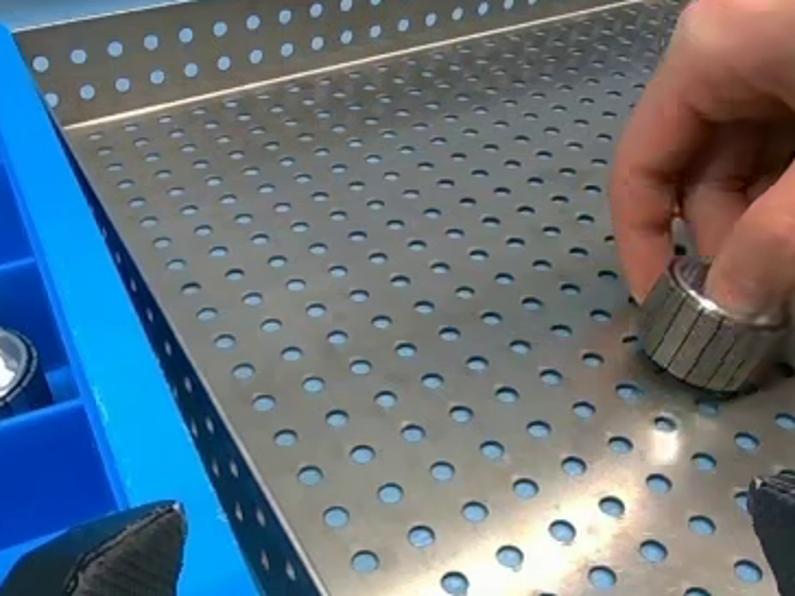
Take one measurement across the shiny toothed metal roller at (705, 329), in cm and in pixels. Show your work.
True size ≈ 3.7 cm
Endpoints: (649, 293), (765, 367)
Size in pixels = √((765 - 649)² + (367 - 293)²) = 138 px
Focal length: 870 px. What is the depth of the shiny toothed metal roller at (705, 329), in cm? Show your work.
Depth = focal length × true size / size in pixels = 870 × 3.7 / 138 = 23.3 cm
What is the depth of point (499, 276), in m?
0.276
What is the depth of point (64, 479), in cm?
18.9
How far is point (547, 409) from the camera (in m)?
0.234
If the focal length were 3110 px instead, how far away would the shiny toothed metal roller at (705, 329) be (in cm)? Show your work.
Depth = focal length × true size / size in pixels = 3110 × 3.7 / 138 = 83.4 cm
